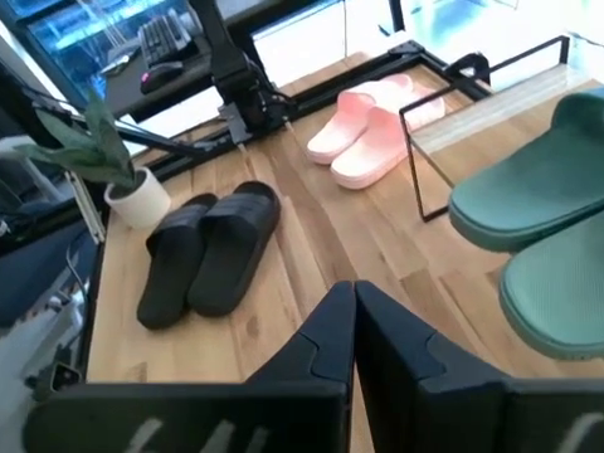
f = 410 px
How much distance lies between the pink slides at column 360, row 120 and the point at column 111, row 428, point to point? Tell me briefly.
Close to 0.725 m.
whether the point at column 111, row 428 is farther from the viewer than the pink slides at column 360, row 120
No.
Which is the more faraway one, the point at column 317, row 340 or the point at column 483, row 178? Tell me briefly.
The point at column 483, row 178, I'd say.
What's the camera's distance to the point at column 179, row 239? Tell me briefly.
Estimated at 0.641 m.
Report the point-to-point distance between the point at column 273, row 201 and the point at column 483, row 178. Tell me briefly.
Approximately 0.378 m.
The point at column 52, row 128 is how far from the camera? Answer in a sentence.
I'd say 0.682 m.
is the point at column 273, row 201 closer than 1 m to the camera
Yes.
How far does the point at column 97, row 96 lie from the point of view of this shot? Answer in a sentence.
It's roughly 0.684 m from the lens.
